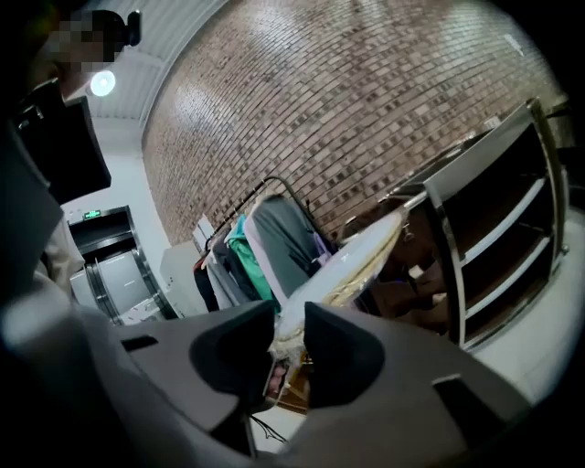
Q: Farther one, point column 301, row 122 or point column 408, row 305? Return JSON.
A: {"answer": "point column 301, row 122"}
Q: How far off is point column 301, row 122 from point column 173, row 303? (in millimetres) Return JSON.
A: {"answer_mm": 2149}
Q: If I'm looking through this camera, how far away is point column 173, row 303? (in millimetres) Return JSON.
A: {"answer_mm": 1175}
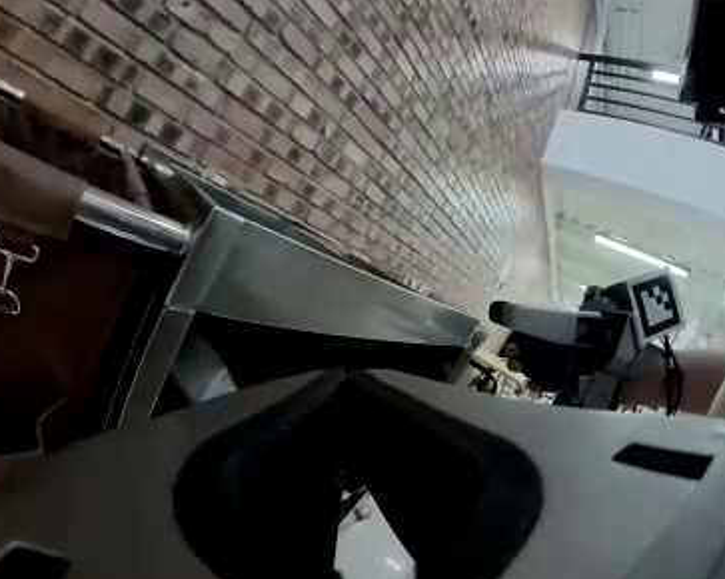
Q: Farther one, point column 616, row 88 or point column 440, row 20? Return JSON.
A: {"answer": "point column 616, row 88"}
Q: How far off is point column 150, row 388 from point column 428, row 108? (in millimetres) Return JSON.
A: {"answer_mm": 1174}
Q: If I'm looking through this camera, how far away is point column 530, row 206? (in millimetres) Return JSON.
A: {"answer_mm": 2629}
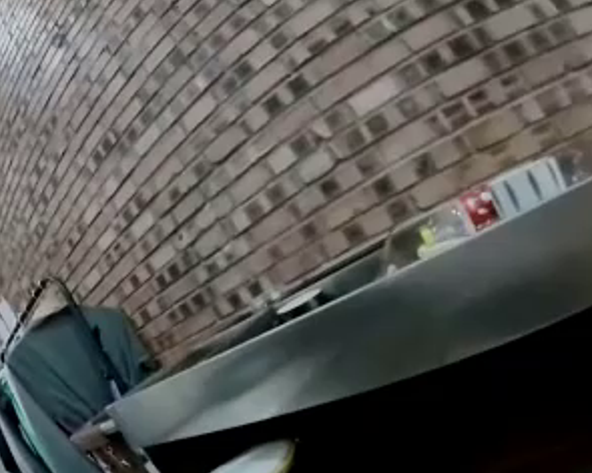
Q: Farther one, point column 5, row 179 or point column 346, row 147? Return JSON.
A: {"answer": "point column 5, row 179"}
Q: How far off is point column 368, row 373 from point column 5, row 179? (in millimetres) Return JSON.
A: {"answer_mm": 1765}
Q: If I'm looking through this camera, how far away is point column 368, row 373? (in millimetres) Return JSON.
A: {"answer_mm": 219}
